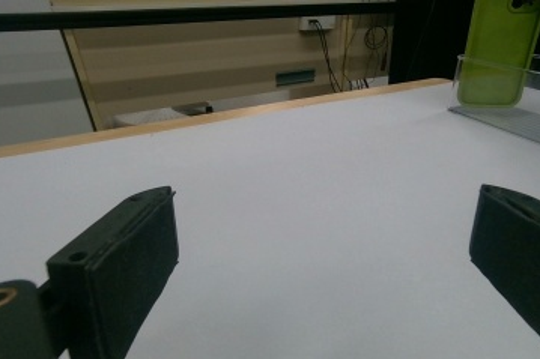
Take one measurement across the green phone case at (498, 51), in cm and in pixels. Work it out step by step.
Real size ~ 7.8 cm
Opposite edges: (467, 44), (530, 58)
Apparent size = sqrt((530 - 467)**2 + (58 - 44)**2) = 65 px
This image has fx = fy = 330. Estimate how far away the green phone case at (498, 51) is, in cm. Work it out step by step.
Distance = focal length * real size / apparent size = 330 * 7.8 / 65 = 39.6 cm
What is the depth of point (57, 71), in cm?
114.7
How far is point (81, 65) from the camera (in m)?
1.187
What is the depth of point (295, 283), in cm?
19.5
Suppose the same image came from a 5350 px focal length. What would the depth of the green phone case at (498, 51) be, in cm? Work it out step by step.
Distance = focal length * real size / apparent size = 5350 * 7.8 / 65 = 642.0 cm
